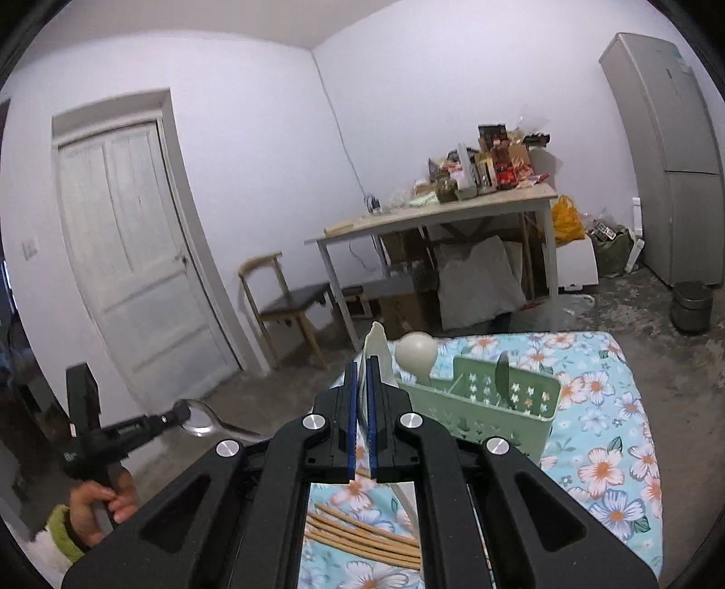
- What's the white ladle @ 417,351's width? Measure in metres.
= 0.056
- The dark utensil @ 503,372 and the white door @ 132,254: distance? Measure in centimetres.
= 188.0
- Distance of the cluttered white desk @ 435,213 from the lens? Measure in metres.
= 1.023
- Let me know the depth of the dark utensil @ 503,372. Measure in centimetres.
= 24.2
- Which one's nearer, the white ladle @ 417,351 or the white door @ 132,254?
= white ladle
